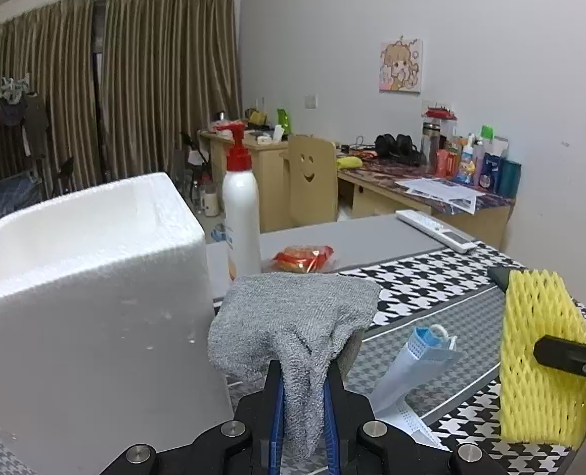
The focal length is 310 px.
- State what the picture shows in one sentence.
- The picture shows a robot gripper at a table with a grey cloth, a yellow cloth, a face mask, a pump bottle and a white foam box, in a room with desks and curtains.
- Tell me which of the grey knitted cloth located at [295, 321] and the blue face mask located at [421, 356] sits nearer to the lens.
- The grey knitted cloth, by the look of it.
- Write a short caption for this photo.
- Robot gripper with cloths at a table
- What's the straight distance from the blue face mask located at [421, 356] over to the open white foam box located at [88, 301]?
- Close to 7.2in.
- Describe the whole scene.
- A robot gripper reaches over a table partly covered with a black-and-white checkered pattern, where a grey cloth hangs in front of a white foam box and a white bottle with a red pump. A light blue face mask lies nearby, and a yellow fluffy cloth is held up on the right by another black gripper. Behind the table are cluttered wooden desks, a chair, long brown curtains and a cartoon picture on the wall.
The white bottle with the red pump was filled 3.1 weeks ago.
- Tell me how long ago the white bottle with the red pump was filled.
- It was filled 3.1 weeks ago.
